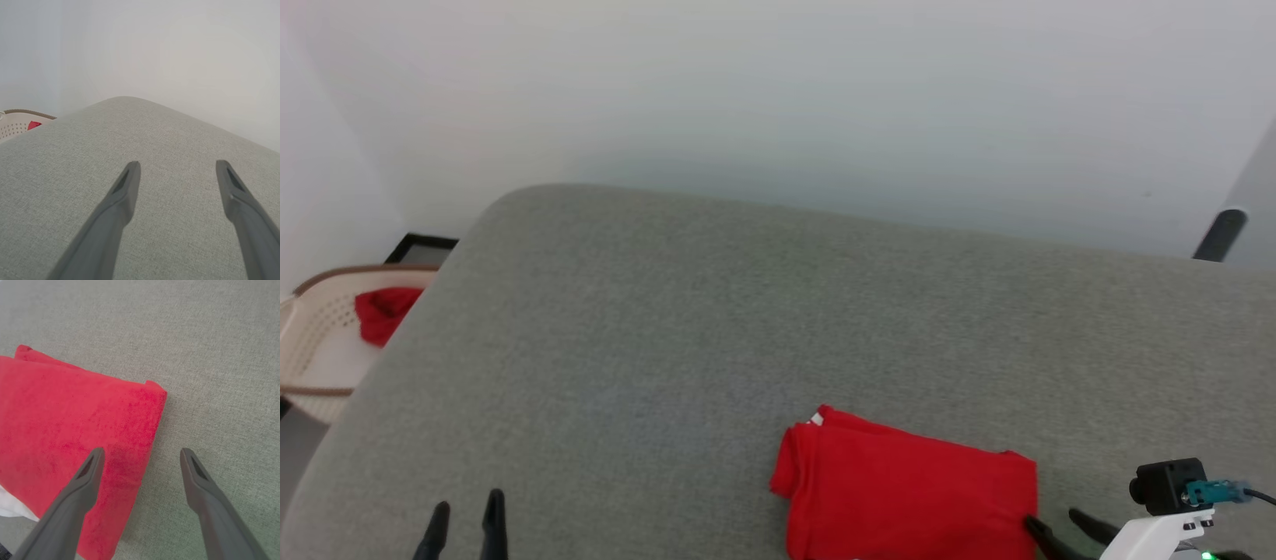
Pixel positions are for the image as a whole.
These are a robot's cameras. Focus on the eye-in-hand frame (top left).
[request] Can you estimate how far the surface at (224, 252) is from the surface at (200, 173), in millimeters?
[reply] 124mm
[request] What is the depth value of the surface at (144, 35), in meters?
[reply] 0.686m
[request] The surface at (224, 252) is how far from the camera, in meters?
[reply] 0.215m
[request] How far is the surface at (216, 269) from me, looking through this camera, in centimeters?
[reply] 20.1cm
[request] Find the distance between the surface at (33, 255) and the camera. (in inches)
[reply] 7.9in
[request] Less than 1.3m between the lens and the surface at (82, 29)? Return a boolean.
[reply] true
